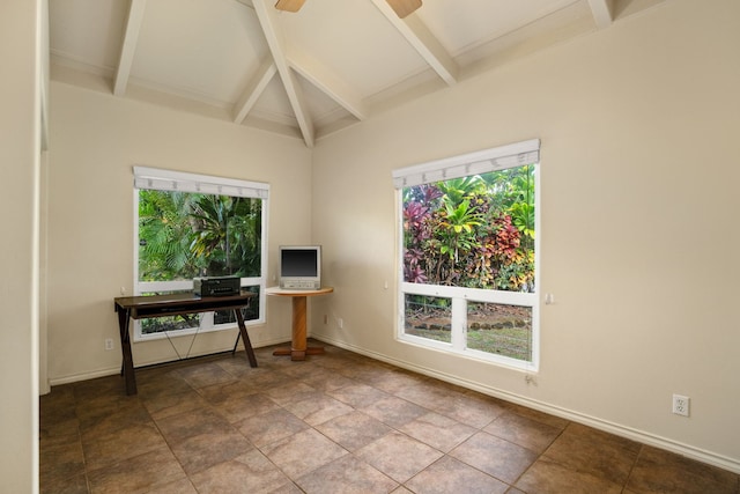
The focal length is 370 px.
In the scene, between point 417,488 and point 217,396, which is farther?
point 217,396

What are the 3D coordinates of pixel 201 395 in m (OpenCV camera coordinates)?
(-1.43, 1.26, 3.11)

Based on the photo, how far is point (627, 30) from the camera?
95.3 inches

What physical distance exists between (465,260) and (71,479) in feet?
10.2

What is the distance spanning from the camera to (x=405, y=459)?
2.18 m

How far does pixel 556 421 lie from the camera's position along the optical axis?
8.61ft

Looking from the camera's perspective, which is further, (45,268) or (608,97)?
(45,268)

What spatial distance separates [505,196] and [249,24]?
8.90 feet

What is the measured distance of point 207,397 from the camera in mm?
3062

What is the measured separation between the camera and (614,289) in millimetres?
2484

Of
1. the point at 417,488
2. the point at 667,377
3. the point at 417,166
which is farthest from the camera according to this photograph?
the point at 417,166

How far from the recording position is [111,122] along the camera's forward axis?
3535 millimetres

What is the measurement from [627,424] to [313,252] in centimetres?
320

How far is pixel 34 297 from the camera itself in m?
1.40

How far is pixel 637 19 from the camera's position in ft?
7.80

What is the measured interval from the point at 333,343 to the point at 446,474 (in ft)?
9.28

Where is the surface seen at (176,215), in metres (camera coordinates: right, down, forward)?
(-2.14, -0.34, 4.03)

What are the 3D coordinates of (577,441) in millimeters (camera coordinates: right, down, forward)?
(1342, 1256, 2361)

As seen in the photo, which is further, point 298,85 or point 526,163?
point 298,85

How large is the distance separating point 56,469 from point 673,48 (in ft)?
14.5

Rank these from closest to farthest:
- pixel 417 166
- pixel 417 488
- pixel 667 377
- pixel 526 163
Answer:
pixel 417 488 < pixel 667 377 < pixel 526 163 < pixel 417 166

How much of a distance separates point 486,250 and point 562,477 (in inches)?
69.1

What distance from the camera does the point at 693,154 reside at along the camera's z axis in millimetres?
2189
